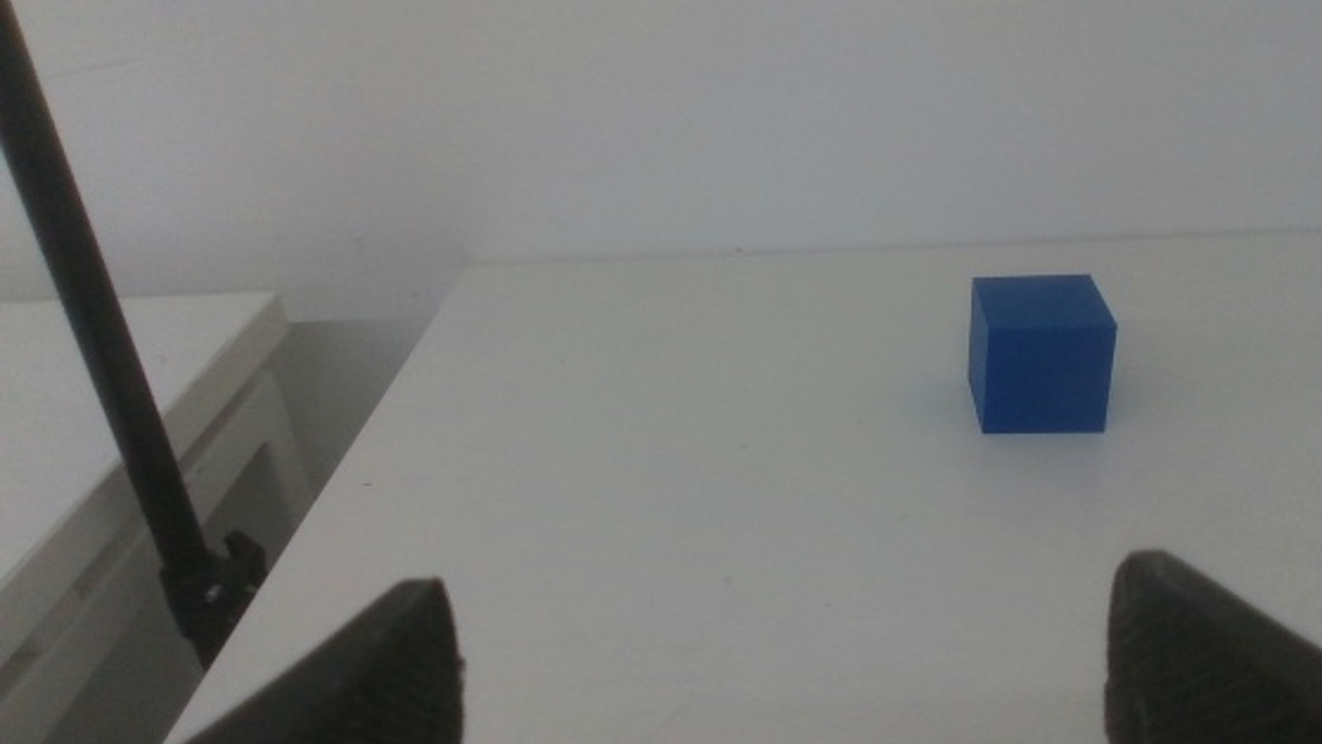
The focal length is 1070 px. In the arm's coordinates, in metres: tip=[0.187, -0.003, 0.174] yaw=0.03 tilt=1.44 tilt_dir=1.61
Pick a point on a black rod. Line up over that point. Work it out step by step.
Black rod: at (107, 332)
Where the gripper would land: below the image
Offset right in the image ≈ -0.259 m
Offset up in the image ≈ 0.285 m
Image right, in the arm's axes = (cos(yaw), sin(yaw)) = (cos(0.03), sin(0.03)) = (1.000, 0.030)
Image up, in the arm's axes = (-sin(yaw), cos(yaw)) = (-0.030, 1.000)
Move = offset right · image right + offset up · image up = -0.259 · (1.000, 0.030) + 0.285 · (-0.030, 1.000) = (-0.268, 0.277) m
Target = tip + move = (0.187, -0.003) + (-0.268, 0.277) = (-0.081, 0.274) m
Distance to move = √((-0.268)² + 0.277²) = 0.385 m
Lined up before the move (within 0.02 m)? 0.385 ≥ 0.02, so no
